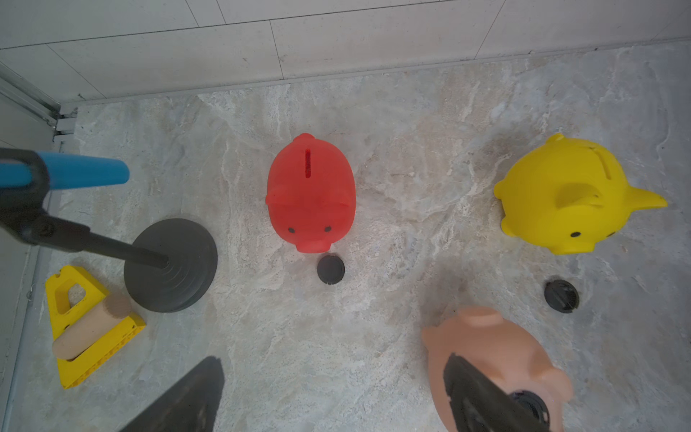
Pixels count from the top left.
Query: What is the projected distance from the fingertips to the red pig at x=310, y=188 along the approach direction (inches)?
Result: About 6.5in
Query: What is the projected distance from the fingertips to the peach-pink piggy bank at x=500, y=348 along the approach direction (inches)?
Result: About 2.9in
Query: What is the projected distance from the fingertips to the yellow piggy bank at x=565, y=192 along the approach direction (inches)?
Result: About 6.5in
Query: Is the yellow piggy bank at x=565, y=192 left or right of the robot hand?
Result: Right
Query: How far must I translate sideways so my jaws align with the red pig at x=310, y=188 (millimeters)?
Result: 24mm to the left
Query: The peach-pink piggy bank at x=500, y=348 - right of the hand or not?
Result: Yep
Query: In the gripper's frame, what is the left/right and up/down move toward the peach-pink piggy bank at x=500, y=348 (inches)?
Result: 5.4in to the right, 3.4in down
